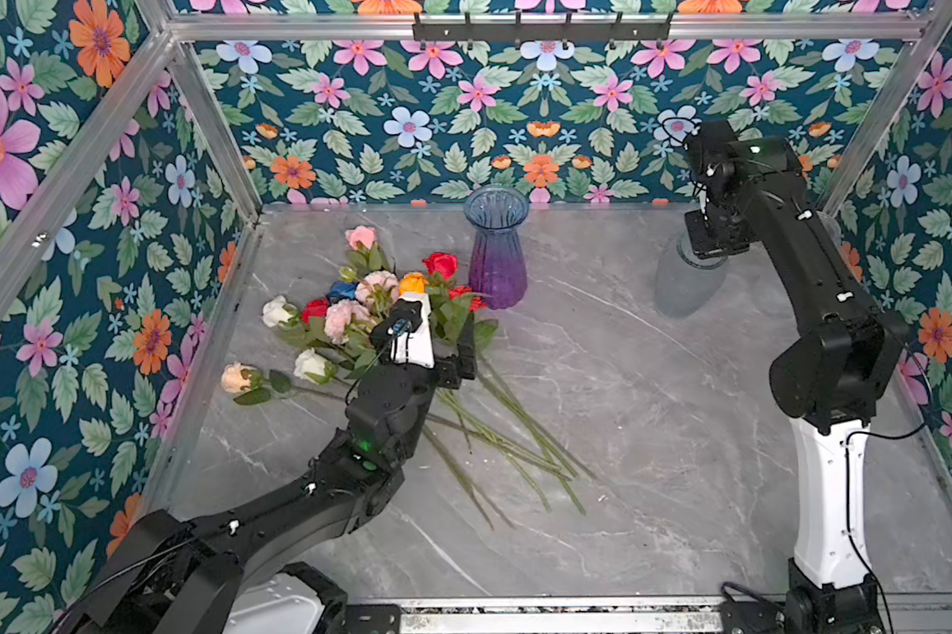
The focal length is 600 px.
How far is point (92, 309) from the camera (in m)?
0.817
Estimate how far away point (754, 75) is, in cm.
103.3
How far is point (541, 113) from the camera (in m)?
1.091
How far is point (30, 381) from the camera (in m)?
0.716
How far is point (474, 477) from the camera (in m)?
0.881
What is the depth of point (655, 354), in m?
1.022
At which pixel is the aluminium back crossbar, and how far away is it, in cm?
(549, 30), 93.2 cm
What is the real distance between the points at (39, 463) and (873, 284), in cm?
132.5
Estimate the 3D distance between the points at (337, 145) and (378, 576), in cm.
74.0
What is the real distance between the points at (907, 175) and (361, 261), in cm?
96.6
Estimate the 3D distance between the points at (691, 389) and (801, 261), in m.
0.419
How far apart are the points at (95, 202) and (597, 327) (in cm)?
77.7
